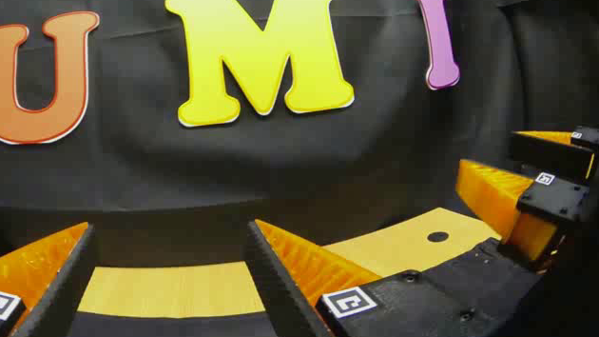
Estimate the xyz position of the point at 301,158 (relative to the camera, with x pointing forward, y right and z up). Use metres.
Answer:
(0.690, 0.005, 0.025)

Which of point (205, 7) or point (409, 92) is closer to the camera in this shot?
point (205, 7)

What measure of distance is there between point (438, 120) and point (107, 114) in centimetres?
91.3

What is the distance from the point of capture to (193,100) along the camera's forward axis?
56.9cm

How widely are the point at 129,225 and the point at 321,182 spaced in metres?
0.448

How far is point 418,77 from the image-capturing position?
0.812 metres

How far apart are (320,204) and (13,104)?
776mm

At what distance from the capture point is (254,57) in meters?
0.603

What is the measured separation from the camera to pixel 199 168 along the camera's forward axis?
0.608 meters

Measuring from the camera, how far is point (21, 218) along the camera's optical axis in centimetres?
48.6

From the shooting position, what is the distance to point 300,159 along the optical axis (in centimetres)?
68.8

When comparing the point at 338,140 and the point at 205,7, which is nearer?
the point at 205,7

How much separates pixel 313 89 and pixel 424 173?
47.5 centimetres

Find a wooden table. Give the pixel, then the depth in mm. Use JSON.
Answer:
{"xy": [179, 289], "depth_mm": 602}

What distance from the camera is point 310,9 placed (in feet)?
2.095

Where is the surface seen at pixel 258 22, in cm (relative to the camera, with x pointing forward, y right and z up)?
(61.3, -7.4, 37.0)

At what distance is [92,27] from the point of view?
477 millimetres

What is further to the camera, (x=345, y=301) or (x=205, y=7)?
(x=205, y=7)
